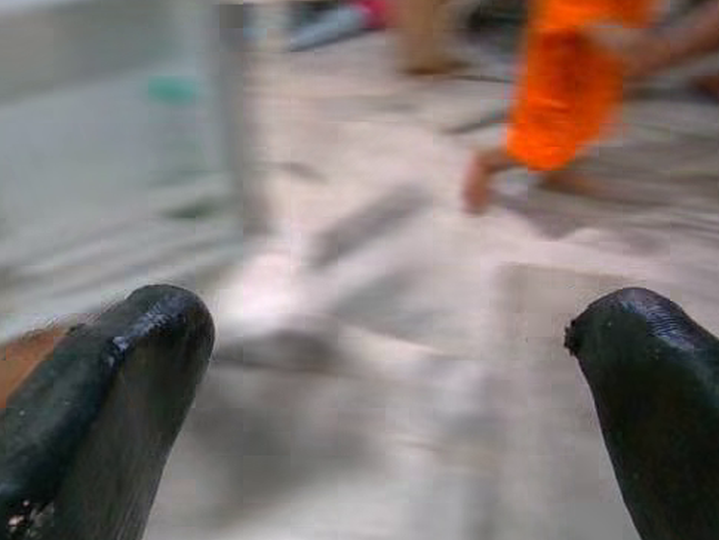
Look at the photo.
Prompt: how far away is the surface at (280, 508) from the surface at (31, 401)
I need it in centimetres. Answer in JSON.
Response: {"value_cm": 85.6}

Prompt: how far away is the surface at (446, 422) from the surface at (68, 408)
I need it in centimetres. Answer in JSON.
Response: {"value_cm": 93.4}

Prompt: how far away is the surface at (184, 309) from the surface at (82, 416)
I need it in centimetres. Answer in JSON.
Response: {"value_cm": 3.8}

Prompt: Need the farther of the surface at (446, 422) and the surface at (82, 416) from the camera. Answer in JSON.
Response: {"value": "surface at (446, 422)"}

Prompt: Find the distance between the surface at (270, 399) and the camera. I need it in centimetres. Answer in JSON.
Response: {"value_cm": 97.0}

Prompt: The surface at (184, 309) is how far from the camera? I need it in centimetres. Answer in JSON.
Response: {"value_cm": 9.8}

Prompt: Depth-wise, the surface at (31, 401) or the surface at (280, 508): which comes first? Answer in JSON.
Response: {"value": "surface at (31, 401)"}

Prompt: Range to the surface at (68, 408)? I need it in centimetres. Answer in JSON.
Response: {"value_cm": 6.1}

